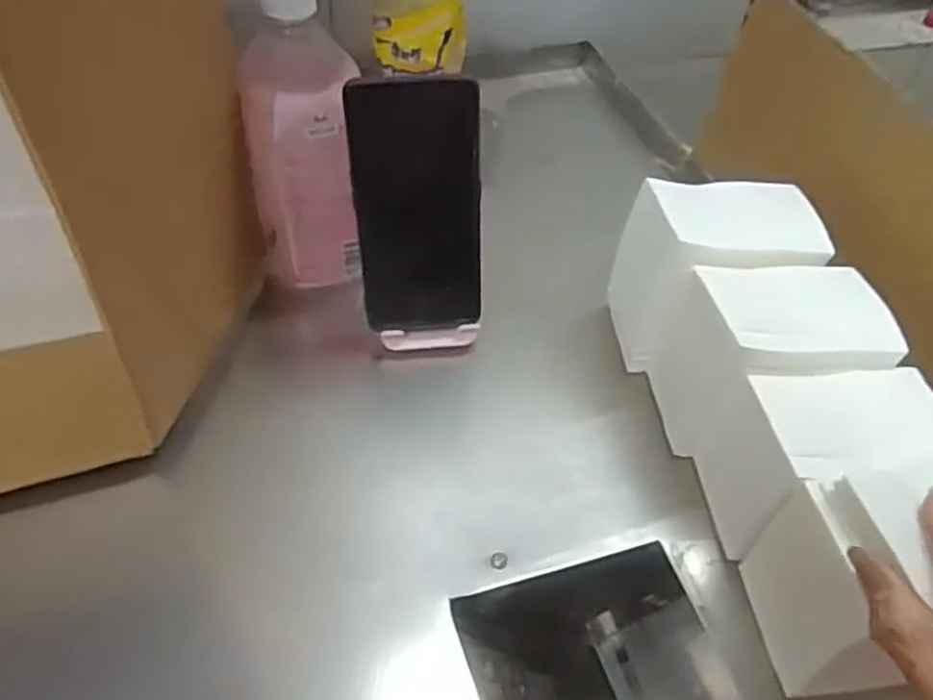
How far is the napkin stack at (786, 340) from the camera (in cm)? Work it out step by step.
Opposite edges: (653, 394), (880, 296)
Physical span ~ 14.9 cm
Apparent span = sqrt((880 - 653)**2 + (394 - 296)**2) = 247 px
Focal length ~ 710 px
Distance from the camera = focal length * physical span / apparent span = 710 * 14.9 / 247 = 42.8 cm
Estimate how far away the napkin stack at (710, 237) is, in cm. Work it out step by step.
Opposite edges: (614, 259), (832, 257)
Physical span ~ 14.3 cm
Apparent span = sqrt((832 - 614)**2 + (259 - 257)**2) = 218 px
Distance from the camera = focal length * physical span / apparent span = 710 * 14.3 / 218 = 46.6 cm
